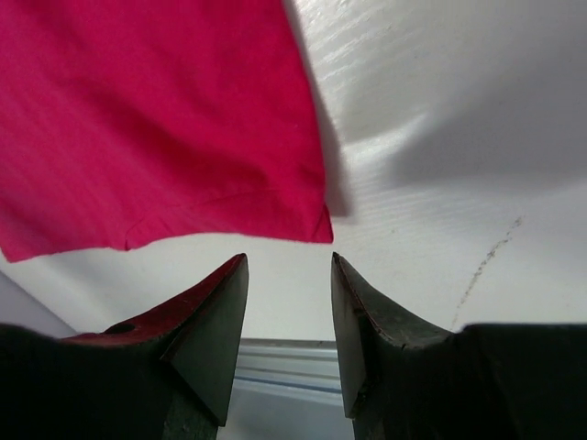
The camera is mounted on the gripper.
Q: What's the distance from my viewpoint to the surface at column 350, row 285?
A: About 0.106 m.
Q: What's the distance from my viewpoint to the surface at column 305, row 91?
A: About 0.149 m.
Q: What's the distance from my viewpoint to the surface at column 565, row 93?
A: About 0.112 m.
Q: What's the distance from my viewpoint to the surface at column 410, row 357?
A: About 0.044 m.
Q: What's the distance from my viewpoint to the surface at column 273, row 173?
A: About 0.182 m.
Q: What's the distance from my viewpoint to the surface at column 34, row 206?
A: About 0.370 m.
